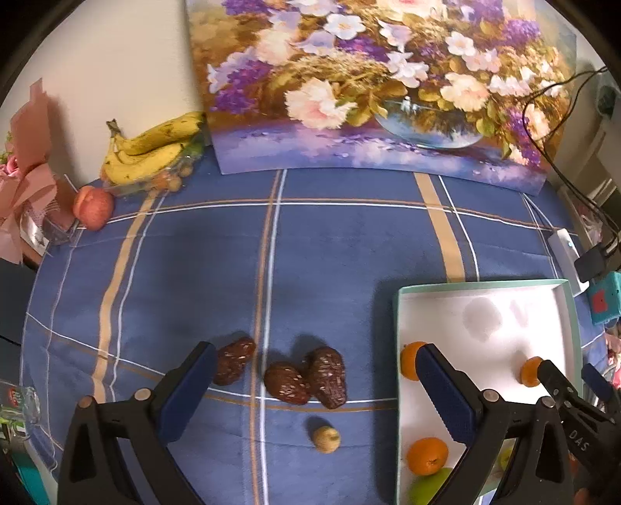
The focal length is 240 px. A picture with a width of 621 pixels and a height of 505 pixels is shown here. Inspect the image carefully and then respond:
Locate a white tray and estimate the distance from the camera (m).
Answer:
(485, 288), 0.211 m

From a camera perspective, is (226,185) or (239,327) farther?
(226,185)

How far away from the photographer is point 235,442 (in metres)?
0.177

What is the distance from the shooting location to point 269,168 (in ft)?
1.051

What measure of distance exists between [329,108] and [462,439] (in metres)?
0.329

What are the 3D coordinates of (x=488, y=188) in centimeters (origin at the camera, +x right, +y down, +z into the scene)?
(29.5, -14.1, 30.4)

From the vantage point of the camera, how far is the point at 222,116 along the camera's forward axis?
251 millimetres

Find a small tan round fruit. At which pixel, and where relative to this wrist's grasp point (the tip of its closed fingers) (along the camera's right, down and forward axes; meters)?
(327, 439), offset (0.012, 0.106, 0.035)

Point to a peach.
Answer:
(93, 208)

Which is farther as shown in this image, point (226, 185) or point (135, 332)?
point (226, 185)

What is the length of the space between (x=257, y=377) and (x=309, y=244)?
150 millimetres

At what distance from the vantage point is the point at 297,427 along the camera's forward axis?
185 millimetres

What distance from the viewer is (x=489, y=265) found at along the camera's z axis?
0.238 meters

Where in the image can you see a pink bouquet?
[27,175]

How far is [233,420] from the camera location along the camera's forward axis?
0.614 feet

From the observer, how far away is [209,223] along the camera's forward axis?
0.283m

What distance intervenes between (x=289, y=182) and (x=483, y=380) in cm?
34.2

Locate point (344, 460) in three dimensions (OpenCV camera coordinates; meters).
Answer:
(0.028, 0.173, 0.168)

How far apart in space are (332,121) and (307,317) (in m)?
0.243

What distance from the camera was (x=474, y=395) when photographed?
0.061m

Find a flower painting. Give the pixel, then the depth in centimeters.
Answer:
(369, 86), 21.9 centimeters

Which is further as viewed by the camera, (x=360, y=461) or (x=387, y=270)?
(x=387, y=270)
